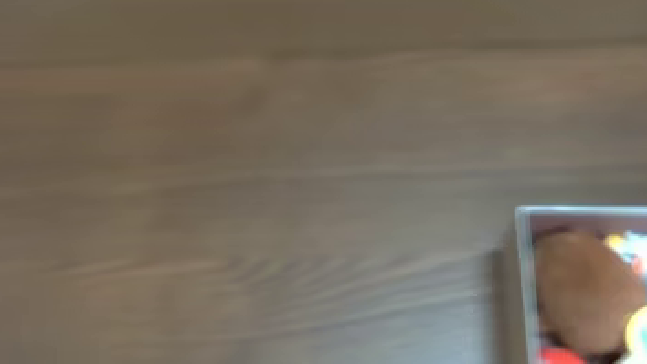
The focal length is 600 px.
Ignore everything else; how wide is the brown plush near x=591, y=289, in meters? Reply in plain English. Best guess: 0.093 metres.
I'd like the distance from the camera to the brown plush near x=591, y=289. Give it in meters. Reply in plain English. 0.477 metres.
